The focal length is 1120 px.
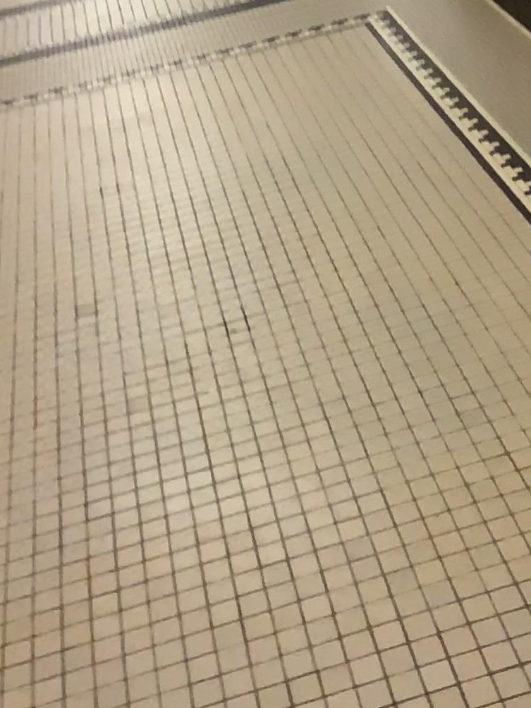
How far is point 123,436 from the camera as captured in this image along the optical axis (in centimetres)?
214

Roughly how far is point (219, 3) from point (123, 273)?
194 centimetres

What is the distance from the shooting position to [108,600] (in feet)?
5.93

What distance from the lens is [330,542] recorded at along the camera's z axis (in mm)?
1808

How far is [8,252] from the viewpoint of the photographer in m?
2.87

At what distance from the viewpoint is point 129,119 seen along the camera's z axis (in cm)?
343

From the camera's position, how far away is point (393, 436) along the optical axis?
198cm

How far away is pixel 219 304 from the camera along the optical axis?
246 centimetres

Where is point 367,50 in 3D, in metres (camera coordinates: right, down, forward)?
(0.33, -0.97, 3.52)

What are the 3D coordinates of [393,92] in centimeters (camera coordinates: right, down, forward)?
(37, -76, 321)

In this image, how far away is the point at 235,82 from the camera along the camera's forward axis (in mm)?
3508

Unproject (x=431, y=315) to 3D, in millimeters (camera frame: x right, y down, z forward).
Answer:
(335, -78, 2251)

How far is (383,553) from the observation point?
5.79ft
